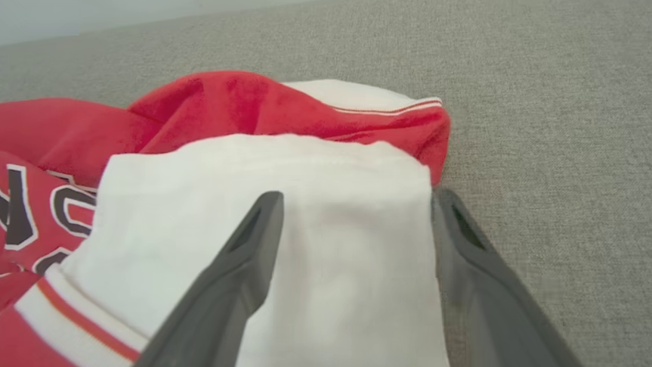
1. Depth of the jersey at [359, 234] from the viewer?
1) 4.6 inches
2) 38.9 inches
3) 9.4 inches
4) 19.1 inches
1) 4.6 inches
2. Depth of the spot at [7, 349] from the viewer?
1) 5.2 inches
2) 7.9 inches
1) 5.2 inches
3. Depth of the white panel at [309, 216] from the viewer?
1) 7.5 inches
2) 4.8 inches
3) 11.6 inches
2) 4.8 inches
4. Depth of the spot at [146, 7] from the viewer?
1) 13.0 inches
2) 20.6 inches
2) 20.6 inches
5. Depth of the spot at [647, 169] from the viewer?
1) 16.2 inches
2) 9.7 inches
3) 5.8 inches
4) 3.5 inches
3) 5.8 inches
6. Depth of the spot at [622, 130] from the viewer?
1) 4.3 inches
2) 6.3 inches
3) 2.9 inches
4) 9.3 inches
2) 6.3 inches
